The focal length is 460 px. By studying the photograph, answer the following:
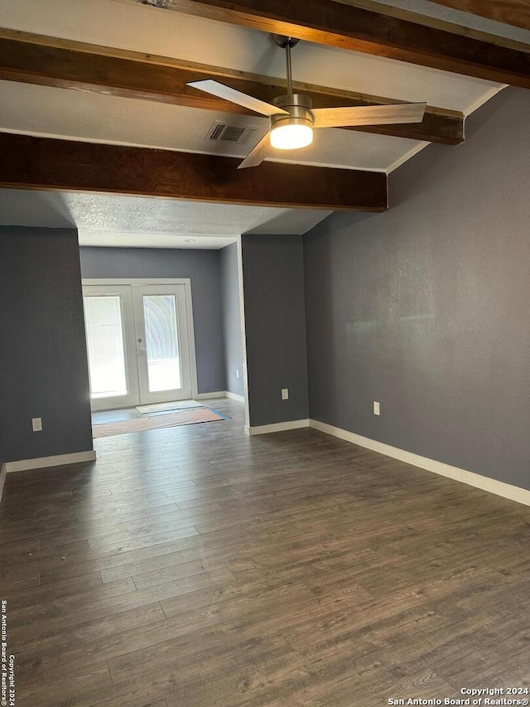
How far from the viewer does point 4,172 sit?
9.36 feet

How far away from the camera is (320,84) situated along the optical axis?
2.72 metres

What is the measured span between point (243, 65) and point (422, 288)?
7.03 feet

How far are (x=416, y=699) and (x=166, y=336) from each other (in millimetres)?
6512

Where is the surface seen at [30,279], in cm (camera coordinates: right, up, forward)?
(-218, 69, 429)

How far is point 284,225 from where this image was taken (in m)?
4.96

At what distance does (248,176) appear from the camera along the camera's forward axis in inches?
138

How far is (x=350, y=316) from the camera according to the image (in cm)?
467

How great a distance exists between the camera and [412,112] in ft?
7.07

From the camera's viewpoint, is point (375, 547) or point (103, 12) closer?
point (103, 12)

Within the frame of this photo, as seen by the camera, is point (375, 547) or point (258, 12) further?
point (375, 547)

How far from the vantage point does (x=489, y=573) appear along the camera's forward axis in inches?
89.0

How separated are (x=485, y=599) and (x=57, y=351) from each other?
395cm

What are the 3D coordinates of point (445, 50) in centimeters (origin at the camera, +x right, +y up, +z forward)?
(88, 148, 225)

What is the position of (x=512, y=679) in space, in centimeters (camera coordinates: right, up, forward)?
(87, -114, 162)

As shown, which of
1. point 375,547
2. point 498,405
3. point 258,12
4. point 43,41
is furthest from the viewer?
point 498,405

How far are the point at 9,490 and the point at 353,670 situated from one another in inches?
126

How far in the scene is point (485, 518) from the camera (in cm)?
285

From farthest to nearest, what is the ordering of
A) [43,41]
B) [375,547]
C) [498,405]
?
[498,405]
[375,547]
[43,41]

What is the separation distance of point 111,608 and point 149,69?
8.67 ft

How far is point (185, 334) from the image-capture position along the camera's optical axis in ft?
25.1

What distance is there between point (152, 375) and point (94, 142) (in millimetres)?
4809
